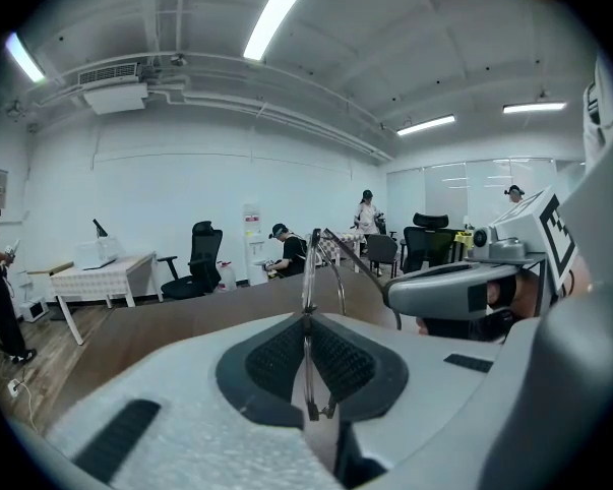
Operator: I'm trying to tell which is farther from the camera, point (x=241, y=180) or point (x=430, y=165). Answer in JSON.
Robot: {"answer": "point (x=430, y=165)"}
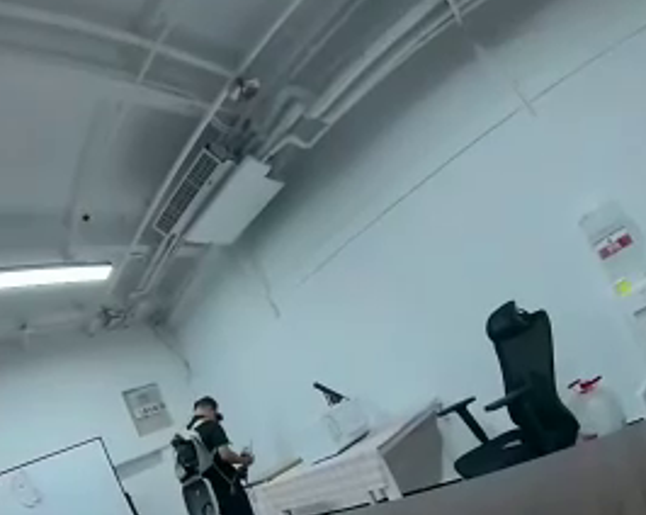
Operator: I'm trying to tell which is farther from the camera, point (x=387, y=163) or point (x=178, y=273). Answer in JSON.
Robot: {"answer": "point (x=178, y=273)"}
